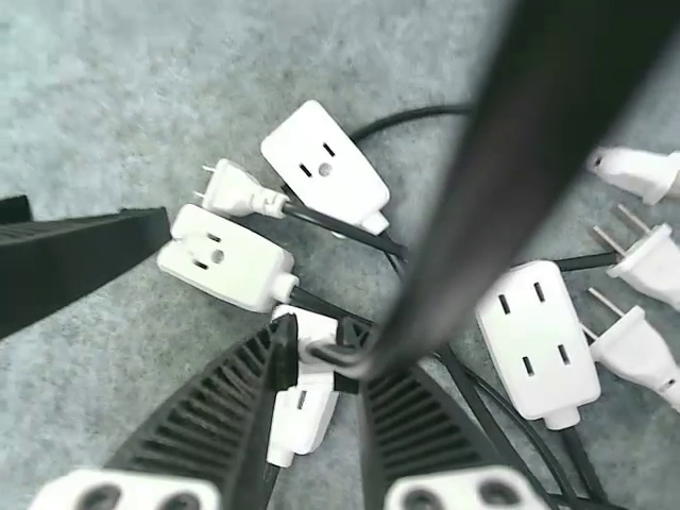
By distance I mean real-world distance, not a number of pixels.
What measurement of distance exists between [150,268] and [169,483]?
162 mm

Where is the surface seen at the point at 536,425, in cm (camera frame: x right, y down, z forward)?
(6.7, 6.2, 17.4)

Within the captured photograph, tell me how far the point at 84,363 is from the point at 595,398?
20.7cm

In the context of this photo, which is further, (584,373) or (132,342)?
(132,342)

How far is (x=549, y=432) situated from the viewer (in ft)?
0.566

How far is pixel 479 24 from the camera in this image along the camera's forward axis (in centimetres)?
21.2

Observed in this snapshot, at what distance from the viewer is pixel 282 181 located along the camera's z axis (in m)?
0.215

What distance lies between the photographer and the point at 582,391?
0.158m

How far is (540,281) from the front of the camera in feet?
0.527

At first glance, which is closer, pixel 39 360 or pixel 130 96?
pixel 39 360

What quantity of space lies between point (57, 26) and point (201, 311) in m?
0.184

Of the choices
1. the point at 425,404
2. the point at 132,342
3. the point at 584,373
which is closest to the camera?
the point at 425,404

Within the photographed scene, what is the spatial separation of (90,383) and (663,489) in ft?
0.748

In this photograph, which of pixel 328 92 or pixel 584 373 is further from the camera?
pixel 328 92

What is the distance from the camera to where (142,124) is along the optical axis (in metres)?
0.235

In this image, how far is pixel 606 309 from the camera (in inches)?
7.00

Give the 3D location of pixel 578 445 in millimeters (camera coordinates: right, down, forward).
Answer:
(79, 66, 167)

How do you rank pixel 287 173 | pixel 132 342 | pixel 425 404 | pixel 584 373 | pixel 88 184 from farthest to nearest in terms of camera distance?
pixel 88 184
pixel 132 342
pixel 287 173
pixel 584 373
pixel 425 404

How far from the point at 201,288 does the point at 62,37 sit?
17.2 cm

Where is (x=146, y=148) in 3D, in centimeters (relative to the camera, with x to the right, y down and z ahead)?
(-9.9, -5.2, 23.2)

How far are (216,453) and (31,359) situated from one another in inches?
7.32

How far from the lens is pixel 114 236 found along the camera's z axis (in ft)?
0.420

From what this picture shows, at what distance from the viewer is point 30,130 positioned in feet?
0.814
